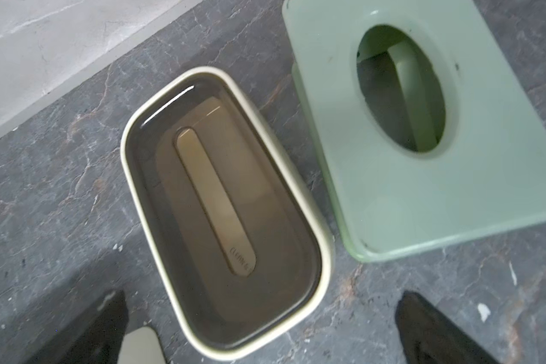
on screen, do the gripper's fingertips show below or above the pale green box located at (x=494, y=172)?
below
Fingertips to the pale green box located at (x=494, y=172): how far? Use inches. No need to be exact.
roughly 5 in
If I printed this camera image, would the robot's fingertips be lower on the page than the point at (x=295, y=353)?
no
